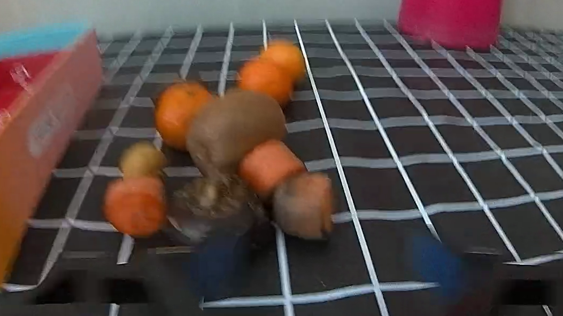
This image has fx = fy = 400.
The distance separating the small yellowish fruit near (141, 159) and the open box near (23, 135) is roughly 2.9 in.
The distance separating the brown kiwi near (237, 130) and the checked counter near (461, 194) is roughly 5.3 in.
From one end to the other, the brown kiwi is roughly 2.3 in.
From where the picture was taken, the small yellowish fruit is about 8.0 in away.
From the camera's viewpoint, the farther of the open box and the checked counter is the checked counter.
